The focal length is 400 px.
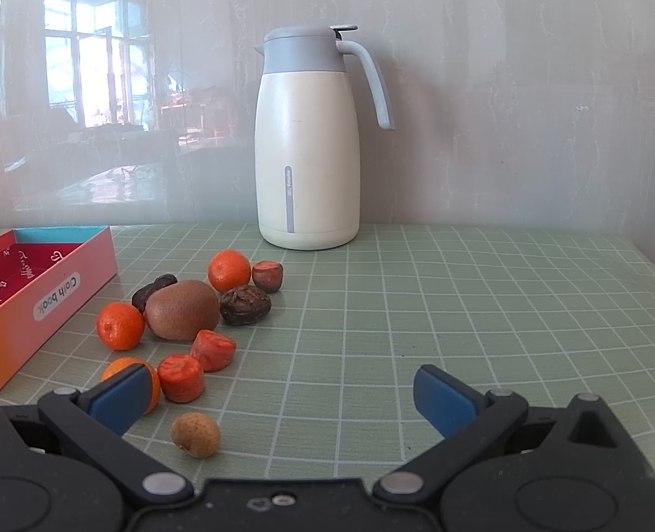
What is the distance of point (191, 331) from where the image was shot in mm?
286

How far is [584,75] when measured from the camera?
0.46 meters

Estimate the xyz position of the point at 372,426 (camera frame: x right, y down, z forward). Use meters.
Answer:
(0.028, 0.093, 0.222)

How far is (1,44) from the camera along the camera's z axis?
1.597 feet

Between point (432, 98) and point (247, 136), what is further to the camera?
point (247, 136)

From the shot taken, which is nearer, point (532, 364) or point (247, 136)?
point (532, 364)

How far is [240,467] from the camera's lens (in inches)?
7.49

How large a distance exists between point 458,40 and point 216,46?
337 millimetres

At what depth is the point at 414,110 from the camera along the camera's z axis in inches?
20.29

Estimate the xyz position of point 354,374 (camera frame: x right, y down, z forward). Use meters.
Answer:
(0.019, 0.073, 0.268)

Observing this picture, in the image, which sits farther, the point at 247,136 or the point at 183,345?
the point at 247,136

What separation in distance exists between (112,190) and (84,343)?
0.39 meters

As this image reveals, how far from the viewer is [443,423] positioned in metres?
0.11

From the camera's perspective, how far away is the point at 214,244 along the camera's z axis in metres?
0.49

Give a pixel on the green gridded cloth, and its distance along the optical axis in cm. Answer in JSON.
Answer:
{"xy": [456, 317], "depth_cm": 33.4}

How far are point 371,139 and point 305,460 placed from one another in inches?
17.46

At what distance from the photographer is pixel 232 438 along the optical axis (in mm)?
210

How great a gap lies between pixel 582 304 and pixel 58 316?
0.50m
